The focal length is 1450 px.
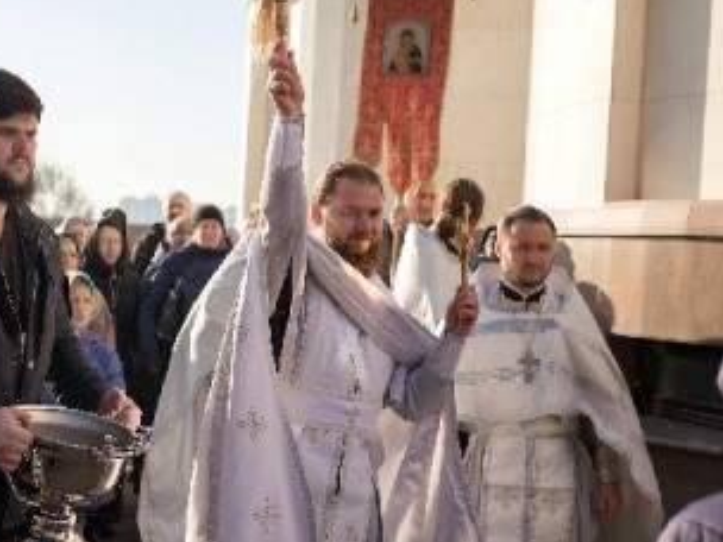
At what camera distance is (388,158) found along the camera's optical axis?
51.4 feet

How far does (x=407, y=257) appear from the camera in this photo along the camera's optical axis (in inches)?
273

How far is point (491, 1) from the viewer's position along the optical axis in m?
16.6

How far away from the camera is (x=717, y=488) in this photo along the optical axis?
6.99 metres

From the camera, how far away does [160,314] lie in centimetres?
974

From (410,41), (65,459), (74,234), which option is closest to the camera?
(65,459)

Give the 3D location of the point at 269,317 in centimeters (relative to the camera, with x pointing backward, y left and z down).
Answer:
(-480, 30, 15)

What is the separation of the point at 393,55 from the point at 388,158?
1096 millimetres

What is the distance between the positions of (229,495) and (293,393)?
0.41 meters

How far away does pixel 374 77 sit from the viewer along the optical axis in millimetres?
15427

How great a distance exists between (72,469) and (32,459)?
130mm

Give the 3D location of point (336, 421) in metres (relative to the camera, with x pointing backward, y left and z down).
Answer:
(-4.84, 0.08, 0.51)

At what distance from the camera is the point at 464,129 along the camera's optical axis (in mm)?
16653

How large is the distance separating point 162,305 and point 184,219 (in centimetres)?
138

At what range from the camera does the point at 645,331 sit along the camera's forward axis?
752cm

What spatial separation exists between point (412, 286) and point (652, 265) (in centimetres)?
147

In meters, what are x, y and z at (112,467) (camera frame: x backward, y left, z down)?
(-3.74, 0.65, 0.51)

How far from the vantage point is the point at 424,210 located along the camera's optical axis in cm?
847

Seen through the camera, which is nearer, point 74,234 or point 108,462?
point 108,462

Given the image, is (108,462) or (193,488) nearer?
(108,462)

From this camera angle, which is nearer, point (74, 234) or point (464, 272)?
point (464, 272)

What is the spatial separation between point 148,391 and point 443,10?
6588 millimetres

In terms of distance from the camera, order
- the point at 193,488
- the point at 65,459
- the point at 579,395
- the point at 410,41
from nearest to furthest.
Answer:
the point at 65,459 < the point at 193,488 < the point at 579,395 < the point at 410,41
